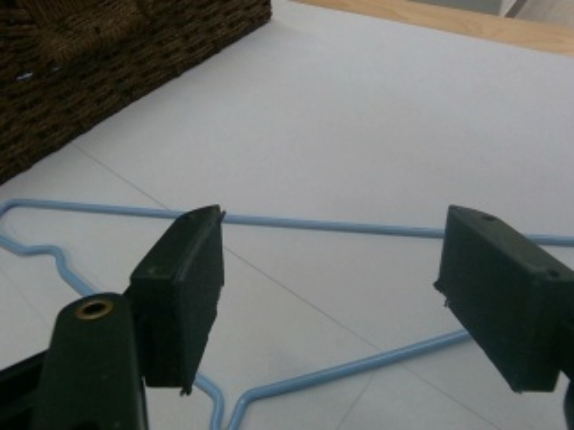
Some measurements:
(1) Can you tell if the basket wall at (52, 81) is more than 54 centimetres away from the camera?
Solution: no
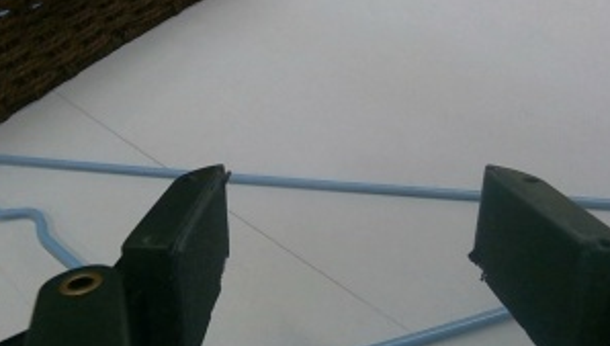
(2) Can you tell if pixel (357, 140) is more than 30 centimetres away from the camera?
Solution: no
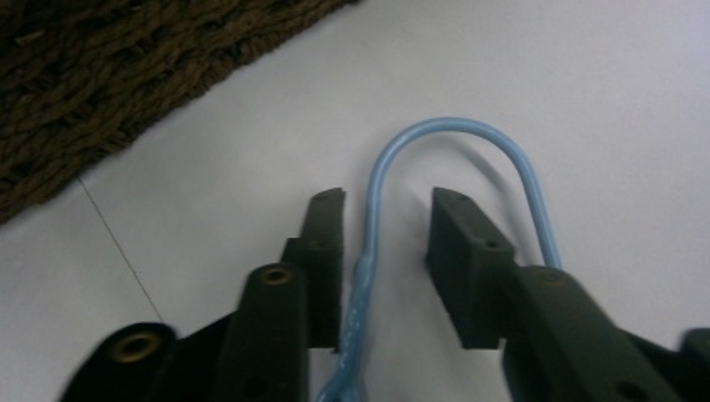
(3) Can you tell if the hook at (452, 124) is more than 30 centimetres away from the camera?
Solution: no
